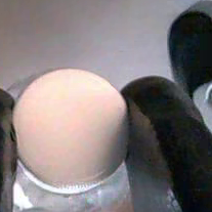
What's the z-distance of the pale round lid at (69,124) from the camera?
3 inches
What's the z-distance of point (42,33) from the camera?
24 inches
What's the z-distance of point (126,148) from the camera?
4 inches
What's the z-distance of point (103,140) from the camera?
3 inches
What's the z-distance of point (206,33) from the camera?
23 inches
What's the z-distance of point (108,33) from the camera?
24 inches
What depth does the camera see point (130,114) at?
4 inches
